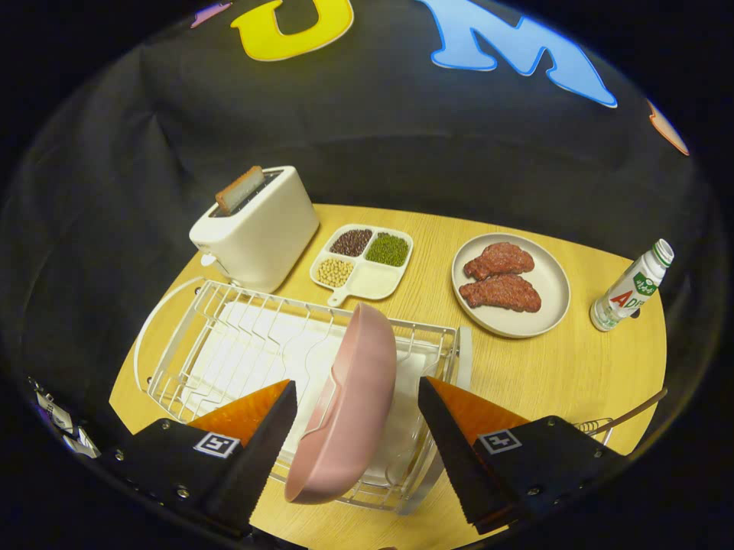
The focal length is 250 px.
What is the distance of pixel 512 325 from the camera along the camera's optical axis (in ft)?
0.99

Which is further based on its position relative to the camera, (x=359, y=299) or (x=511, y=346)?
(x=359, y=299)

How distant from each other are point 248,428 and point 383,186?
547mm

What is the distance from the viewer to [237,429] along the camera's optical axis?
75 millimetres

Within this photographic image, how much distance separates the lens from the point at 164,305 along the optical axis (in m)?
0.44

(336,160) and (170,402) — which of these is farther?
(336,160)

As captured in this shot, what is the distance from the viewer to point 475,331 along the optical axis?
315 millimetres

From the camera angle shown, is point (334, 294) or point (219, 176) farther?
point (219, 176)

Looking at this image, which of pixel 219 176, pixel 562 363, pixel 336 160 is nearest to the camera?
pixel 562 363

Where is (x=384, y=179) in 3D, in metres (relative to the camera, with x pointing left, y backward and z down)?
(-0.040, -0.512, -0.239)

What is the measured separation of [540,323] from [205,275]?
64.4 centimetres

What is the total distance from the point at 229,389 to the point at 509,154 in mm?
661

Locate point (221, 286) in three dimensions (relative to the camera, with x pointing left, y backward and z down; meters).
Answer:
(0.237, -0.360, 0.020)

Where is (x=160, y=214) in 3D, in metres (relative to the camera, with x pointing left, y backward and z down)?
(0.689, -0.604, -0.246)

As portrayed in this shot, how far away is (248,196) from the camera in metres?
0.35

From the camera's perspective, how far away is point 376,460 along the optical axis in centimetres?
20.8

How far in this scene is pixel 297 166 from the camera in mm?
533

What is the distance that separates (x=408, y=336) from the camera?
31.3 cm

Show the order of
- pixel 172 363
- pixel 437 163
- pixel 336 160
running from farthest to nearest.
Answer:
pixel 336 160, pixel 437 163, pixel 172 363

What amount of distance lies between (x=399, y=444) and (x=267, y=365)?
0.21m

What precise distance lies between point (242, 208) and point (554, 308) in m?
0.51

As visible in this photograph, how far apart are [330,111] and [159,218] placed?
67.4cm

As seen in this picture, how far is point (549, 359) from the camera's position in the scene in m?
0.26
